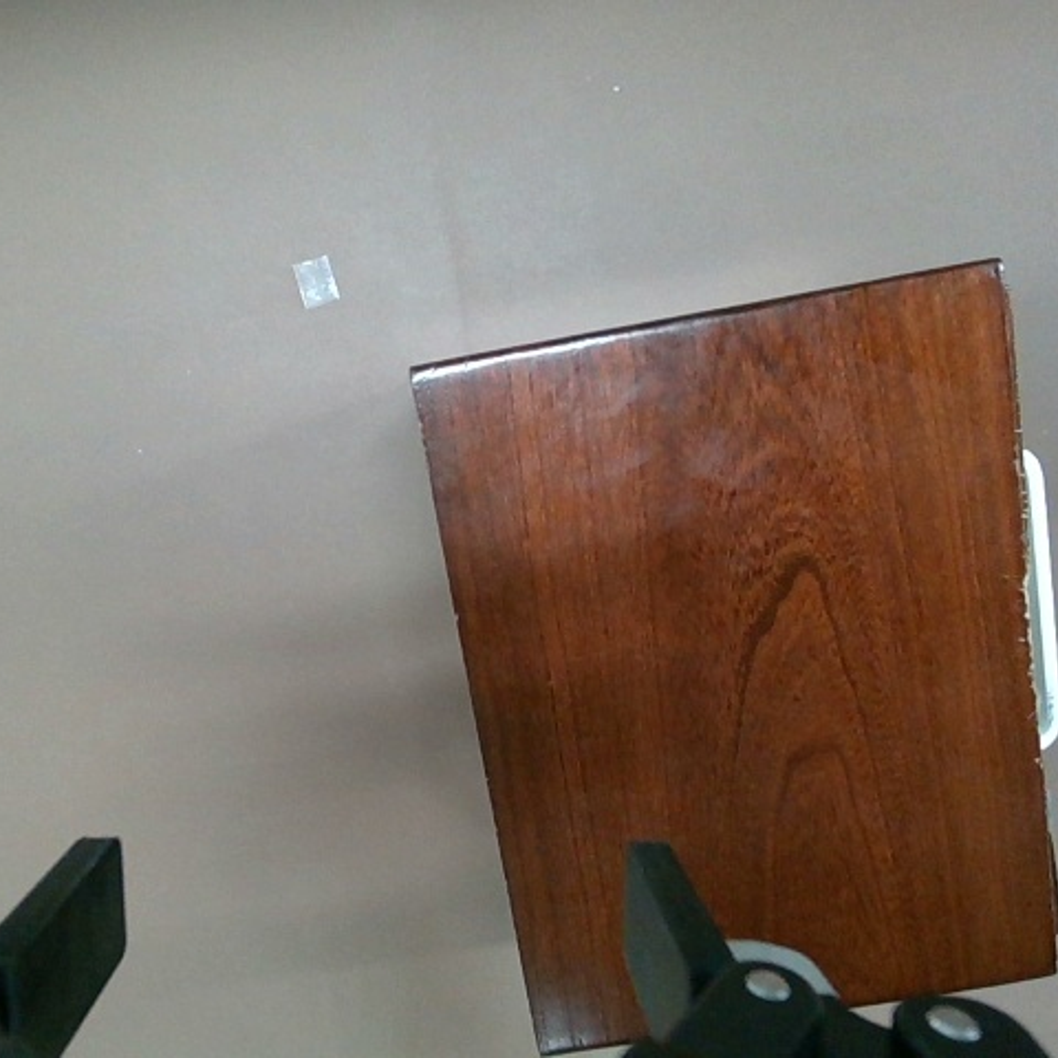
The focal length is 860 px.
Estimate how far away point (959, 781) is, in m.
0.395
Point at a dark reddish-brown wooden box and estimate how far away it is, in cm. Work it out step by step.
Location: (743, 664)
Edge pixels: (704, 313), (826, 972)
Apparent span = √((826 - 704)² + (972 - 313)²) = 670 px
Physical span ≈ 31.9 cm
Depth = focal length × physical span / apparent span = 860 × 31.9 / 670 = 40.9 cm
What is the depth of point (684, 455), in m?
0.372
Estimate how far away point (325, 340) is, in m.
0.572
